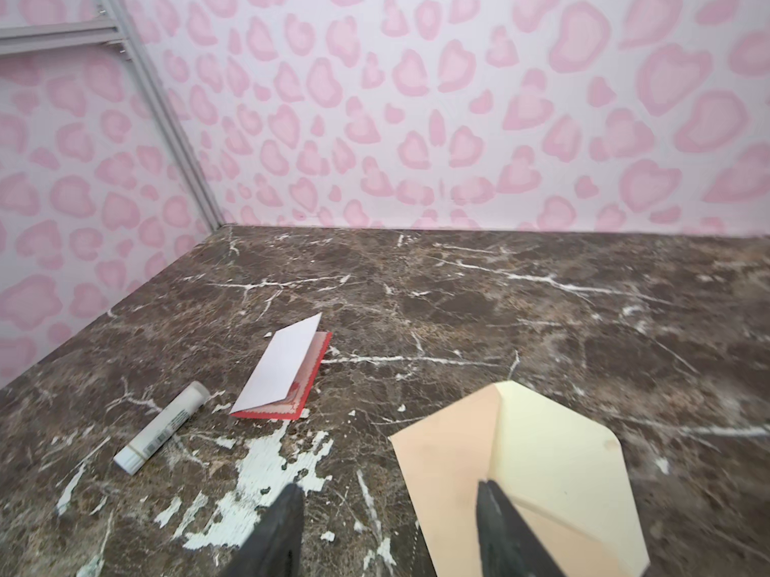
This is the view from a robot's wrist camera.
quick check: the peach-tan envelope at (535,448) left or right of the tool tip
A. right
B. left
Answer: A. right
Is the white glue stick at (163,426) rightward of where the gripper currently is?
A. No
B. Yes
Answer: A. No
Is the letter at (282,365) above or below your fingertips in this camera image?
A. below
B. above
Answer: B. above
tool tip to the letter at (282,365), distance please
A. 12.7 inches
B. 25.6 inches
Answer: A. 12.7 inches
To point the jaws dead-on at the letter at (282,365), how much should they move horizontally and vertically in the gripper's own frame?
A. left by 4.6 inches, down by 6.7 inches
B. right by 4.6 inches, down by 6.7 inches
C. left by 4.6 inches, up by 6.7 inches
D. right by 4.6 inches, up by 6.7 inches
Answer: A. left by 4.6 inches, down by 6.7 inches
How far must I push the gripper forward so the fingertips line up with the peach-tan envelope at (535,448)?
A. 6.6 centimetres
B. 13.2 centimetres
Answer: B. 13.2 centimetres
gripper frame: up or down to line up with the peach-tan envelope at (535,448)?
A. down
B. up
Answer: A. down
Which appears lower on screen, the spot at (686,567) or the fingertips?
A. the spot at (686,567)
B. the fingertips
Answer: A. the spot at (686,567)
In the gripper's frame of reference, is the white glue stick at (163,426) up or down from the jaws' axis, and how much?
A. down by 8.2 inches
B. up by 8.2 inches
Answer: A. down by 8.2 inches
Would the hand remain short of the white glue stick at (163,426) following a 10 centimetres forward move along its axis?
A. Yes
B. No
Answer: A. Yes
